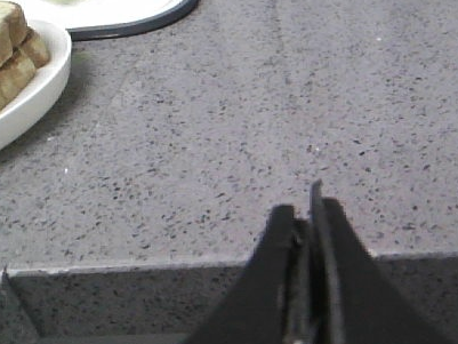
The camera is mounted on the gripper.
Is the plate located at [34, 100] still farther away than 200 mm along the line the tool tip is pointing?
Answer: no
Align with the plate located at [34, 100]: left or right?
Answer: left
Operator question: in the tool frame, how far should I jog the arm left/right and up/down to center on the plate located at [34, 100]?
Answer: left: 135 mm, down: 32 mm
